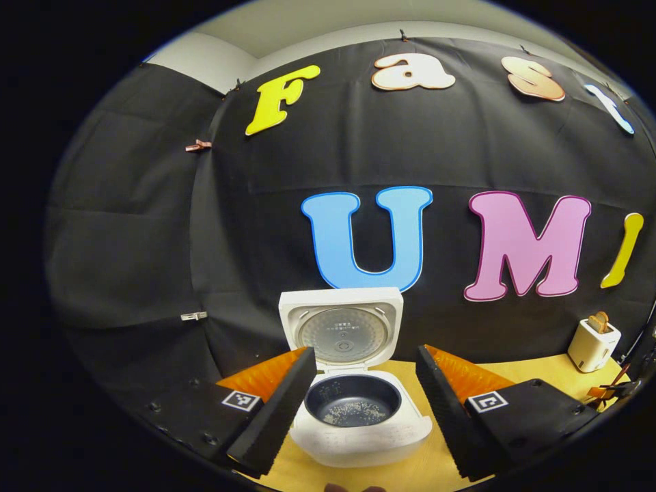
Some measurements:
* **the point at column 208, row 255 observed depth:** 29.1 inches.
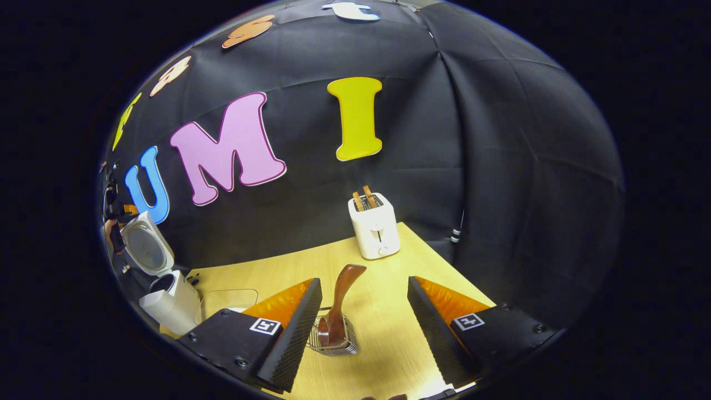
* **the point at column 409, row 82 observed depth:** 17.8 inches.
